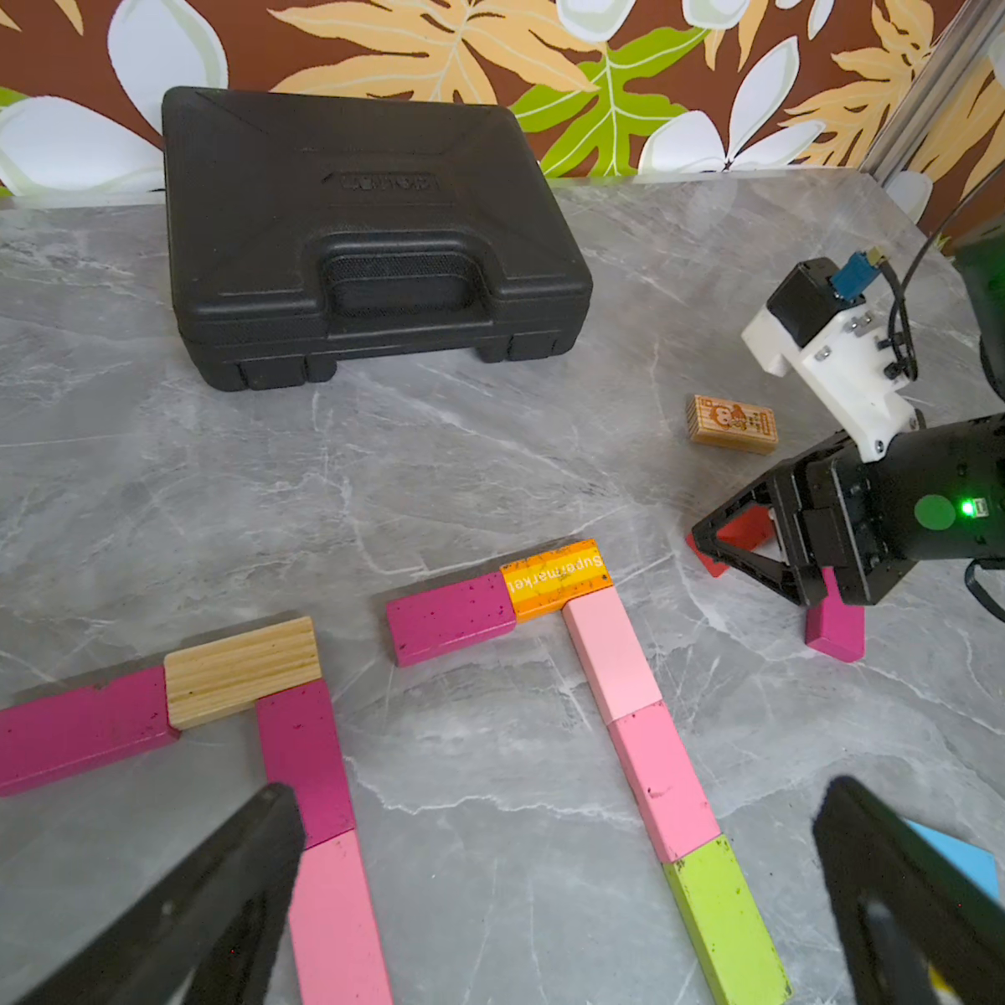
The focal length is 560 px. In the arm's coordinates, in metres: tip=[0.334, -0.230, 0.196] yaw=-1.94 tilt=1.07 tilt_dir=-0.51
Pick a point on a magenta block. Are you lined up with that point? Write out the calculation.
Magenta block: at (449, 614)
Where the gripper would land if lowered vertically: (454, 865)
Gap right in the image ≈ -0.014 m
Gap up in the image ≈ 0.098 m
Image right, in the arm's axes = (cos(yaw), sin(yaw)) = (cos(-1.94), sin(-1.94)) = (-0.361, -0.933)
Image up, in the arm's axes = (-sin(yaw), cos(yaw)) = (0.933, -0.361)
Move = gap right × image right + gap up × image up = -0.014 × (-0.361, -0.933) + 0.098 × (0.933, -0.361) = (0.096, -0.022) m
Target = tip + move = (0.334, -0.230) + (0.096, -0.022) = (0.430, -0.252) m
Length of the move = √(0.096² + (-0.022)²) = 0.098 m
Lined up (within 0.02 m)? 0.098 ≥ 0.02, so no
